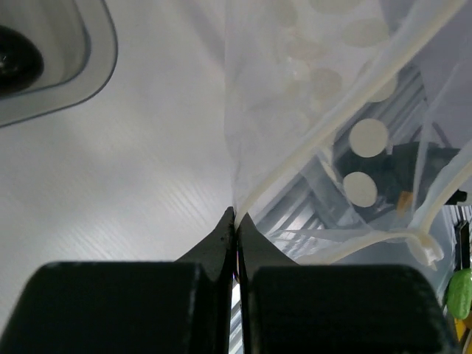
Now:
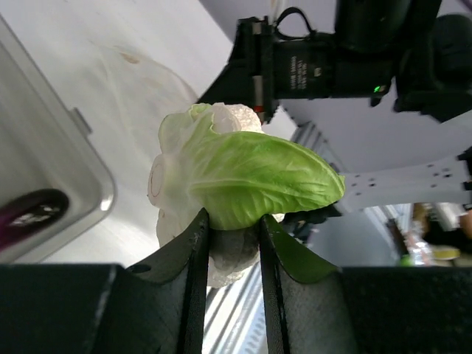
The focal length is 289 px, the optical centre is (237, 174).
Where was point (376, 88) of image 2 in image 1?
moved
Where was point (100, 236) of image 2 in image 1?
[91, 139]
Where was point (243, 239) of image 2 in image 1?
moved
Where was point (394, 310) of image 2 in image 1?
on the gripper
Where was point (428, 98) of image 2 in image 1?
moved
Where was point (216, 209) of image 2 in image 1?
moved
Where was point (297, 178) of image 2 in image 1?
out of view
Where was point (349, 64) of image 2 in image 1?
out of view
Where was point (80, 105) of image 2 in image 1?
out of view
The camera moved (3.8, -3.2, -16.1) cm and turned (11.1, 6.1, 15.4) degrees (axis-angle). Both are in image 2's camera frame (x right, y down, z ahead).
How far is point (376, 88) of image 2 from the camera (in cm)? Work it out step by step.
Same point in image 1: it moved, so can't triangulate
Depth by eye: about 25.9 cm
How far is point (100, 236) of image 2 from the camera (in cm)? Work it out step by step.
Same point in image 1: (91, 139)
Lens distortion: small
With the camera's turn undone = (91, 139) rotated by (-11.1, -6.1, -15.4) degrees = (52, 241)
Parallax in x = 52 - 100 = -48 px
Pixels from centre = 52 - 237 = -185 px
Depth = (focal length * move right - pixels from centre * move ahead) / parallax = (289 * 3.8 - (-185) * (-16.1)) / (-48) = (1098.2 - 2978.5) / (-48) = -1880.3 / (-48) = 39.2 cm
